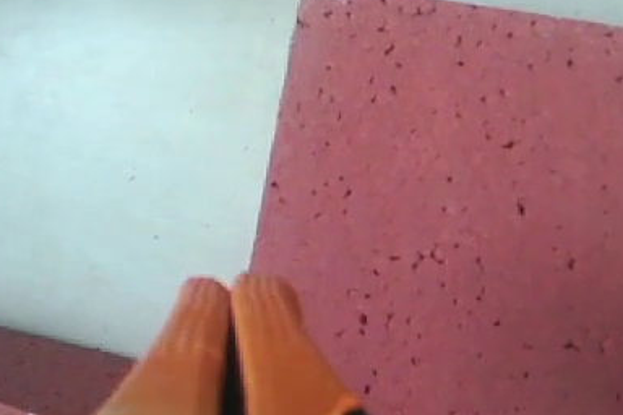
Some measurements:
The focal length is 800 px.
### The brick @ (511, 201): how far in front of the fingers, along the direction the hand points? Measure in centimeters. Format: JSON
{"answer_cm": 5.4}

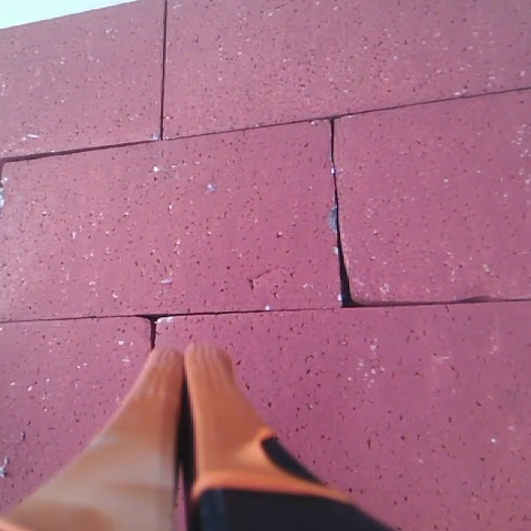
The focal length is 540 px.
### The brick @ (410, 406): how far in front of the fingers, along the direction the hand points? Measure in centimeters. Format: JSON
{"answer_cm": 13.1}

